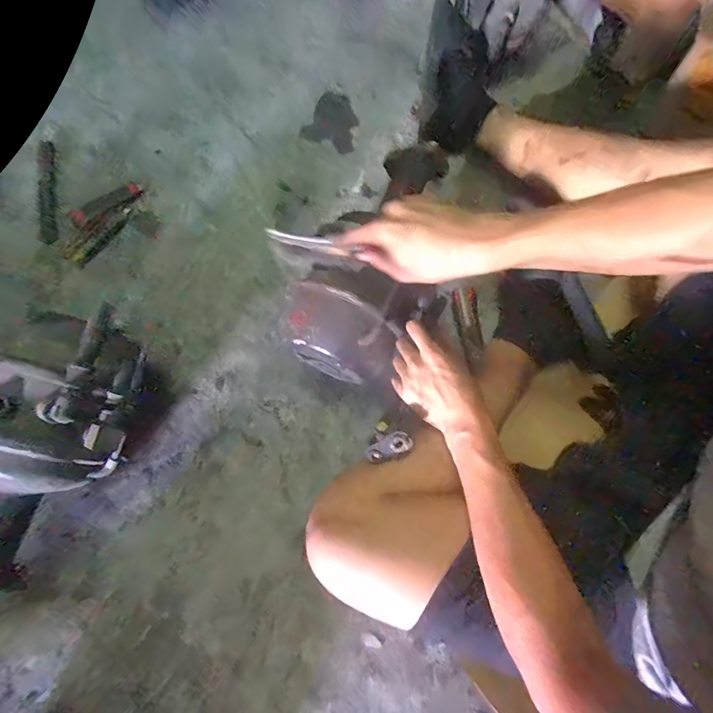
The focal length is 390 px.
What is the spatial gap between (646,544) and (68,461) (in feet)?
2.057

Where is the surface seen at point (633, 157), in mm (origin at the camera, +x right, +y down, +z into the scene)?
(401, -288, 557)

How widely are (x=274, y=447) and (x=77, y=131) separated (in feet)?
2.510

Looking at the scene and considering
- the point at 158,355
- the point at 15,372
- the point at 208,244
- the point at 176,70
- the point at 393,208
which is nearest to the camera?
the point at 393,208

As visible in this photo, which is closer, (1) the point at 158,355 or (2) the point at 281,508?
(2) the point at 281,508

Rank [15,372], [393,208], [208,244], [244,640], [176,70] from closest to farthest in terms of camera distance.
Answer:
[393,208]
[15,372]
[244,640]
[208,244]
[176,70]

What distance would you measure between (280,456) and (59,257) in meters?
0.540

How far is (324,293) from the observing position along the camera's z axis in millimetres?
481

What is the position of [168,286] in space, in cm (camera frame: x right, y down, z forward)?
(-33.8, -12.6, 69.3)

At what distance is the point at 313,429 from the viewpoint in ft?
2.012

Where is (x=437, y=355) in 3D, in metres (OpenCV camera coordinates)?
(0.096, -0.001, 0.459)

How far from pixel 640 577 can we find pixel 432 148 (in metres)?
0.588

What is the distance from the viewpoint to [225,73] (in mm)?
822

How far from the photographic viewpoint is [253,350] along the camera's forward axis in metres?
0.648

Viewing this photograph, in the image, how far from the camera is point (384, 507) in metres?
0.437

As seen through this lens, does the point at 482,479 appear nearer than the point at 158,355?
Yes

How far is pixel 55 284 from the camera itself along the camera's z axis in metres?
0.669

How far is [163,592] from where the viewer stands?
530 mm

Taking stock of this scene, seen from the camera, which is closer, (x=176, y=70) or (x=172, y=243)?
(x=172, y=243)

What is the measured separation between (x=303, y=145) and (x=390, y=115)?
209mm

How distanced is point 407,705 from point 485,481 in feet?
1.142

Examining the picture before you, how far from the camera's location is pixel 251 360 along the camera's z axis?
0.642 metres

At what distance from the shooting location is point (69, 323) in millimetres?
482
